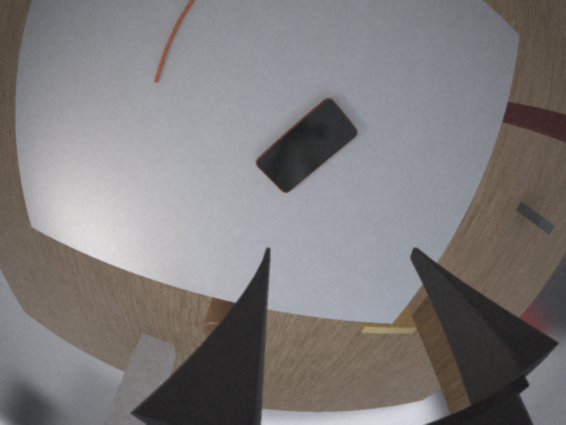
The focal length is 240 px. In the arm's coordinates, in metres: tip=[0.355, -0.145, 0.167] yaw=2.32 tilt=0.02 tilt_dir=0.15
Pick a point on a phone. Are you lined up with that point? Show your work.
Phone: at (307, 145)
Where the gripper would land: (310, 158)
Offset right in the image ~ -0.006 m
Offset up in the image ~ 0.019 m
Image right, in the arm's axes = (cos(yaw), sin(yaw)) = (cos(2.32), sin(2.32)) = (-0.681, 0.732)
Image up, in the arm's axes = (-sin(yaw), cos(yaw)) = (-0.732, -0.681)
Move = offset right * image right + offset up * image up = -0.006 * (-0.681, 0.732) + 0.019 * (-0.732, -0.681) = (-0.010, -0.017) m
New position = tip + move = (0.355, -0.145) + (-0.010, -0.017) = (0.345, -0.162) m
Distance to move = sqrt((-0.010)**2 + (-0.017)**2) = 0.01972 m
Lined up (within 0.02 m)? 0.01972 < 0.02, so yes
